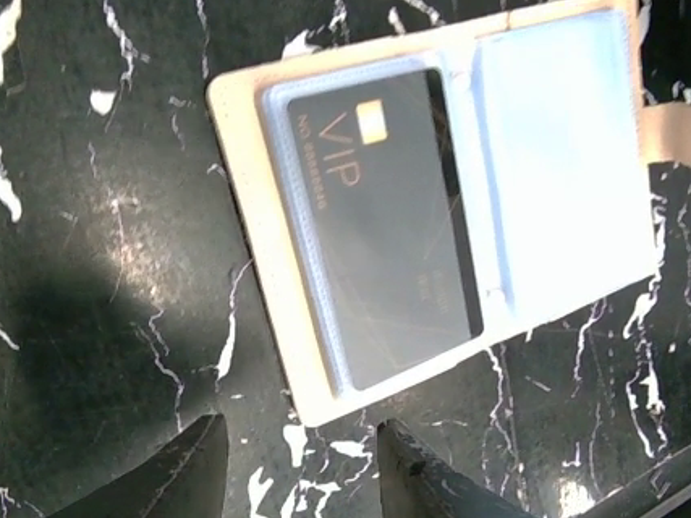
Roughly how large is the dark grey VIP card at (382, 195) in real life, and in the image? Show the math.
True size ~ 8.5 cm
Edges: (362, 85), (415, 365)
Size in the image = sqrt((415 - 362)**2 + (365 - 85)**2) = 285 px
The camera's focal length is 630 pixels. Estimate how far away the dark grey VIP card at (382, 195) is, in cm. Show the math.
Distance from the camera = focal length * true size / size in the image = 630 * 8.5 / 285 = 18.8 cm
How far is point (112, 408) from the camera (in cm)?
17.1
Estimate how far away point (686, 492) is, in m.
0.314
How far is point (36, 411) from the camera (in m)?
0.162
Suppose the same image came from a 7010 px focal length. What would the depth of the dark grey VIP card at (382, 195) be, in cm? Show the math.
Distance from the camera = focal length * true size / size in the image = 7010 * 8.5 / 285 = 209.1 cm
